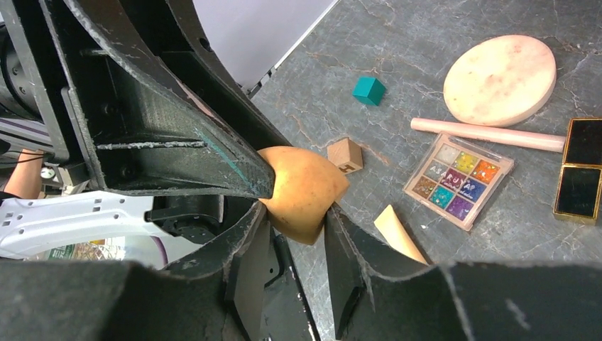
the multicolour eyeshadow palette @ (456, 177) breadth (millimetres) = 69
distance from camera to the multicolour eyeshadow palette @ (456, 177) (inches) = 11.1
